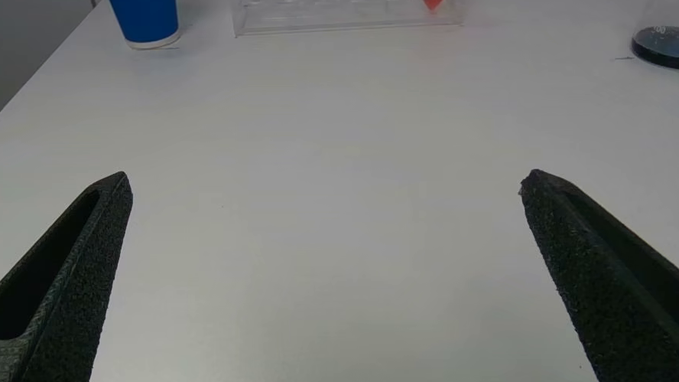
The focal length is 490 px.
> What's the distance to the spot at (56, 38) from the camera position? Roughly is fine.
That's 74 cm.
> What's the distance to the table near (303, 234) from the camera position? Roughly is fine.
That's 29 cm.
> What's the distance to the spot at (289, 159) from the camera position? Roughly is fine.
That's 35 cm.
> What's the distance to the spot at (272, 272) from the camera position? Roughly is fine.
That's 27 cm.
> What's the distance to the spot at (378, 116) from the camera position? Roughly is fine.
That's 39 cm.
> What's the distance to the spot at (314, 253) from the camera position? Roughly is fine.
That's 28 cm.
